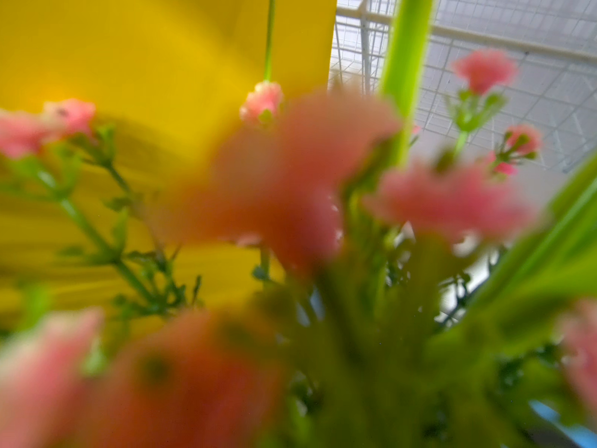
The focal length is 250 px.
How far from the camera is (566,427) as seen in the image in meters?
0.07

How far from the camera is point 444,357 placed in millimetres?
75

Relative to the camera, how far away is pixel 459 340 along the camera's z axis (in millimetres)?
75

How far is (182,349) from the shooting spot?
6.6cm

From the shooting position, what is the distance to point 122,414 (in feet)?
0.19

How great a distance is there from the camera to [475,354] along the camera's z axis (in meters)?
0.07

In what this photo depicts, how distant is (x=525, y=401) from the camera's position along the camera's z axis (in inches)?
2.83

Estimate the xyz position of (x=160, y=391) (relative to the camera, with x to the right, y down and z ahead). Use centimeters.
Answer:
(-3.1, 3.6, 6.0)

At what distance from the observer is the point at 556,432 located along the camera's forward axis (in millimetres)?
64

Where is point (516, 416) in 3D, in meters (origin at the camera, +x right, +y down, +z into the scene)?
(0.056, 0.047, 0.061)

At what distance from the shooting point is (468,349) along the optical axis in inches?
2.90

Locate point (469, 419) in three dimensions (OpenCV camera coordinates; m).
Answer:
(0.049, 0.052, 0.068)
